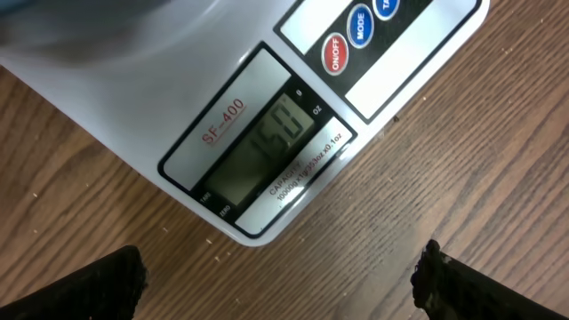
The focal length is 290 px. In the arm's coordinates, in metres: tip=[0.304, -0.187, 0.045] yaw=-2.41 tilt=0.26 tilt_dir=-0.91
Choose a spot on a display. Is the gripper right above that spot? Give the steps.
Display: at (263, 149)
Where the gripper would land: (282, 218)
Offset right in the picture ~ -0.007 m
Offset up in the picture ~ 0.032 m
Picture right, in the arm's axes = (cos(yaw), sin(yaw)) = (cos(-2.41), sin(-2.41)) = (-0.744, -0.668)
Picture up, in the arm's axes = (-sin(yaw), cos(yaw)) = (0.668, -0.744)
Move = offset right * picture right + offset up * picture up = -0.007 * (-0.744, -0.668) + 0.032 * (0.668, -0.744) = (0.027, -0.019) m
Target = tip + move = (0.304, -0.187) + (0.027, -0.019) = (0.331, -0.206) m
Length of the move = sqrt(0.027**2 + (-0.019)**2) = 0.033 m
Lined up (within 0.02 m)? 0.033 >= 0.02, so no
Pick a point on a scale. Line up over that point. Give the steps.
Scale: at (237, 93)
Where the gripper would land: (282, 218)
Offset right in the picture ~ -0.018 m
Offset up in the picture ~ 0.055 m
Picture right, in the arm's axes = (cos(yaw), sin(yaw)) = (cos(-2.41), sin(-2.41)) = (-0.744, -0.668)
Picture up, in the arm's axes = (-sin(yaw), cos(yaw)) = (0.668, -0.744)
Move = offset right * picture right + offset up * picture up = -0.018 * (-0.744, -0.668) + 0.055 * (0.668, -0.744) = (0.050, -0.029) m
Target = tip + move = (0.304, -0.187) + (0.050, -0.029) = (0.354, -0.216) m
Length of the move = sqrt(0.050**2 + (-0.029)**2) = 0.058 m
Lined up already (within 0.02 m)? 0.058 >= 0.02, so no
